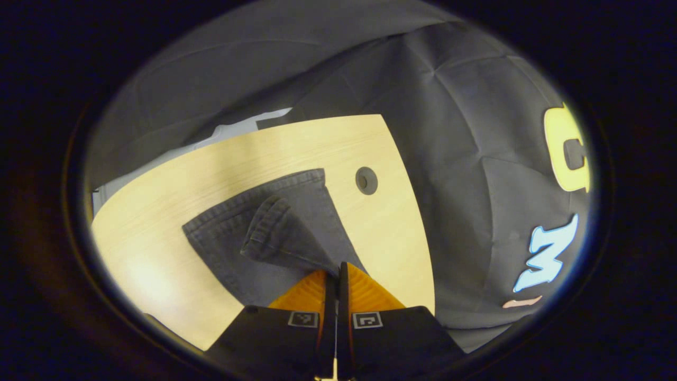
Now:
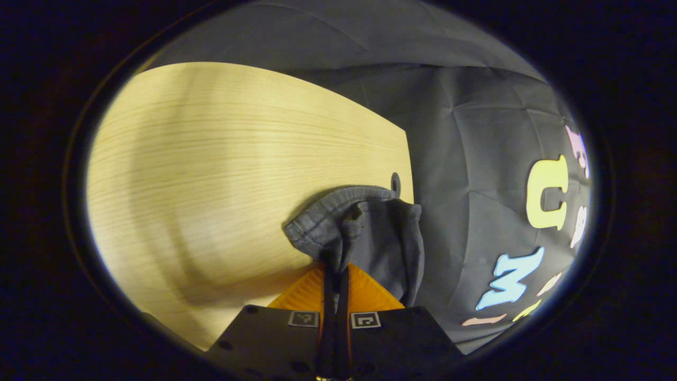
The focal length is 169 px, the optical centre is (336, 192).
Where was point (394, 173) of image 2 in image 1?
[362, 168]
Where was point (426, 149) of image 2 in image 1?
[421, 122]
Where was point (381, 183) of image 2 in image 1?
[340, 186]
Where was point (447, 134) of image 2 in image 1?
[437, 99]
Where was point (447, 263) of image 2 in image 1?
[474, 243]
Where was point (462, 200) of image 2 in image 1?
[476, 172]
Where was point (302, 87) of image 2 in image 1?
[216, 151]
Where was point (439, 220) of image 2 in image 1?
[456, 198]
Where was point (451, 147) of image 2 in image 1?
[446, 113]
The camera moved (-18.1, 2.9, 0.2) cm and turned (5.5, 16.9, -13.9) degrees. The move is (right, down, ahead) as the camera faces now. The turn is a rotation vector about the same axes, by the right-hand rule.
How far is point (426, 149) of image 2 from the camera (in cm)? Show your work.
Match in image 1: (421, 122)
Lens distortion: too large to triangulate
Depth by eye ~ 63.6 cm
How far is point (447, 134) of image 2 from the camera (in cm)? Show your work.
Match in image 1: (437, 99)
Lens distortion: too large to triangulate
Depth by eye ~ 57.4 cm
